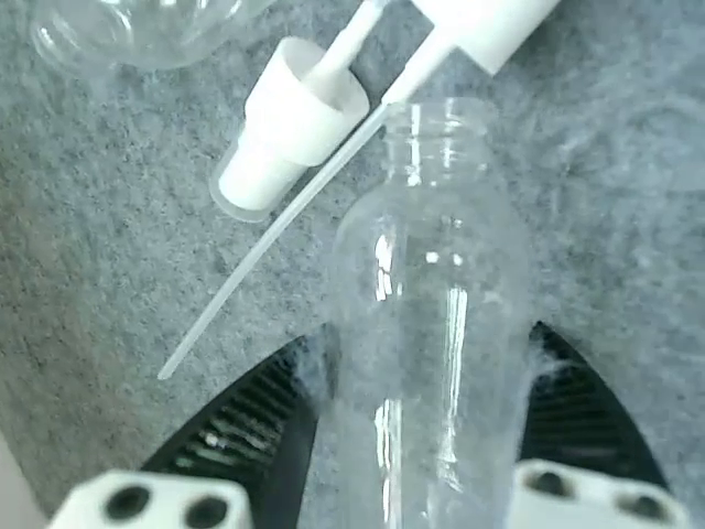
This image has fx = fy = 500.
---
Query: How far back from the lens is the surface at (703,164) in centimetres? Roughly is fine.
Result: 9 centimeters.
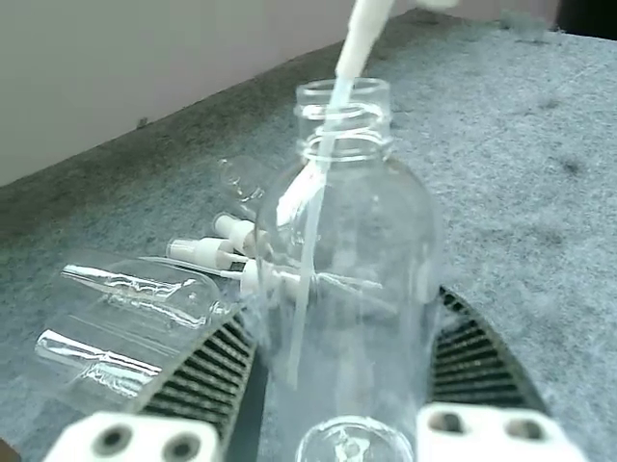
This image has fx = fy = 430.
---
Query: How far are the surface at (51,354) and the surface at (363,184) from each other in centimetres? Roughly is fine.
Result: 24 centimeters.
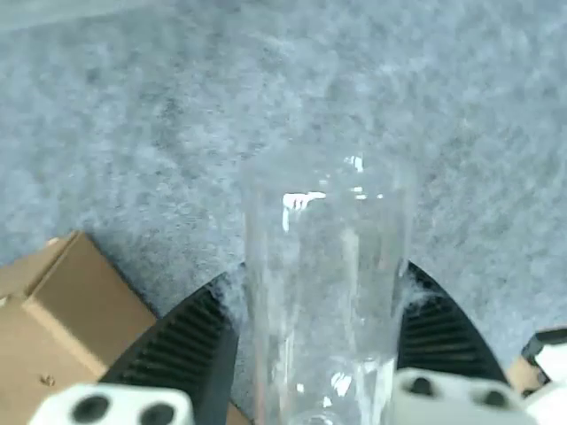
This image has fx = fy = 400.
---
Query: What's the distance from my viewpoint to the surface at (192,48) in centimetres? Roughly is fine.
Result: 13 centimeters.
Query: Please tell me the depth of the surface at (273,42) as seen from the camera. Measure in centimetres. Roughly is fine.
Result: 13 centimeters.
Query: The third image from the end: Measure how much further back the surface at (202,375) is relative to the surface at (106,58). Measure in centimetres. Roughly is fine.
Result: 3 centimeters.
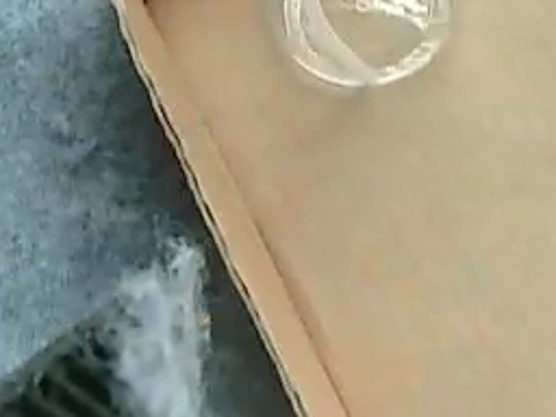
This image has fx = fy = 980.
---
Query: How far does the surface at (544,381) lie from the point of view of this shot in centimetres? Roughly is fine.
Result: 19 centimeters.
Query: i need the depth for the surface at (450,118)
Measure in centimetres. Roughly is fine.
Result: 20 centimeters.
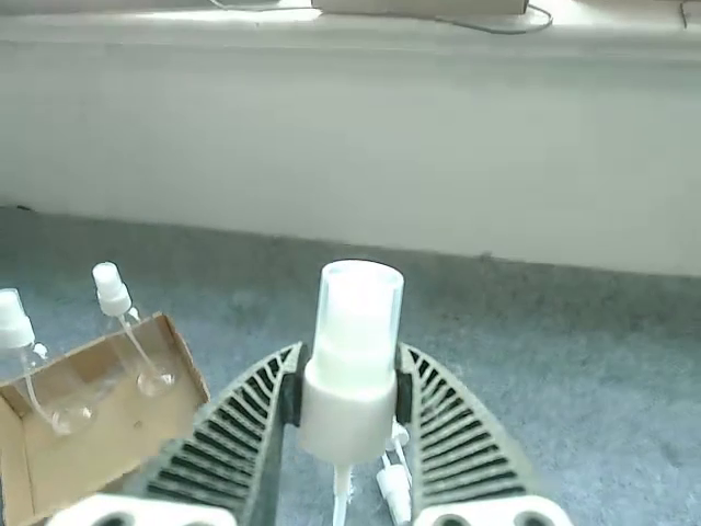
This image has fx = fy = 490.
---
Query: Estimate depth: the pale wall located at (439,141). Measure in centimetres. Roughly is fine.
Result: 49 centimeters.
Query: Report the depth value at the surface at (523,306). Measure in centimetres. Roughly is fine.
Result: 52 centimeters.
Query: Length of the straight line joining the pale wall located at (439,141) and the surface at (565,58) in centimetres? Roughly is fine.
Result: 13 centimeters.
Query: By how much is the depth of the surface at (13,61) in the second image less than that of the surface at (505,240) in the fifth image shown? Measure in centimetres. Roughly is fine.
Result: 19 centimeters.
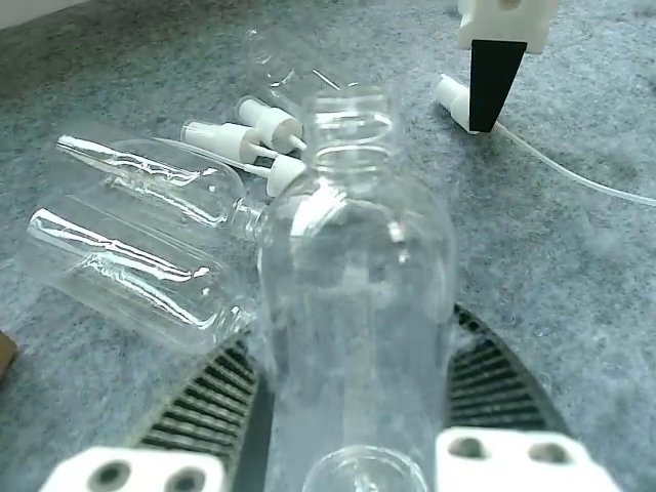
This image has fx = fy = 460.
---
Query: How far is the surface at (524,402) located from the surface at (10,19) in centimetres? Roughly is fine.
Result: 45 centimeters.
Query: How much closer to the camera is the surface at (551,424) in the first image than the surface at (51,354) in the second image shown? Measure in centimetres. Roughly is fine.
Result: 17 centimeters.
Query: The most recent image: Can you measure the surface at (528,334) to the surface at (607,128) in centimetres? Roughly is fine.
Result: 16 centimeters.
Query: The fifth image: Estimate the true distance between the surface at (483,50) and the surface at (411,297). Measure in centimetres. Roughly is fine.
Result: 26 centimeters.
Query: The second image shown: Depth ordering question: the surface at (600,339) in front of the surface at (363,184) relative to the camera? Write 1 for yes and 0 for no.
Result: 0
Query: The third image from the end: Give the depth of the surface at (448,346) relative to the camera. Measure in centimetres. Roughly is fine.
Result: 19 centimeters.
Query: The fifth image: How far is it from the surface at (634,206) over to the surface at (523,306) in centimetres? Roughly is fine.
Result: 15 centimeters.
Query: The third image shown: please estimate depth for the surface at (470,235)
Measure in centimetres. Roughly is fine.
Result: 17 centimeters.
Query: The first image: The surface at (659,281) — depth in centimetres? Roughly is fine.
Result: 10 centimeters.
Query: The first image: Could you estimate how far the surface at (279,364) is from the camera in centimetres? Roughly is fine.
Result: 11 centimeters.
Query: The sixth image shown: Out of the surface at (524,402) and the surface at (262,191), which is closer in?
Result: The surface at (524,402).
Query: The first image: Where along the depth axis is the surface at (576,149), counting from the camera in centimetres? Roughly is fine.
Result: 10 centimeters.
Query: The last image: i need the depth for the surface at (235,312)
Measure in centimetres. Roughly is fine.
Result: 21 centimeters.
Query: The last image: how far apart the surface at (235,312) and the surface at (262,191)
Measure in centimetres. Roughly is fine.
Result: 7 centimeters.
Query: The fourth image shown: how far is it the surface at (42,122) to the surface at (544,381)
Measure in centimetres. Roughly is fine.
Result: 12 centimeters.
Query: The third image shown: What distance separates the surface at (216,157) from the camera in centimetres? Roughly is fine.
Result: 15 centimeters.
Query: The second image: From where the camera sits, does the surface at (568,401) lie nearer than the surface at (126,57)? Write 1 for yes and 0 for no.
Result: 1
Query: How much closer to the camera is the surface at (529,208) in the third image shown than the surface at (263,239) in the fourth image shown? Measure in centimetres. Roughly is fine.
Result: 4 centimeters.
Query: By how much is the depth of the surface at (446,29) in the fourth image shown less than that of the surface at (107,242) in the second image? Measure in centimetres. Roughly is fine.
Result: 12 centimeters.
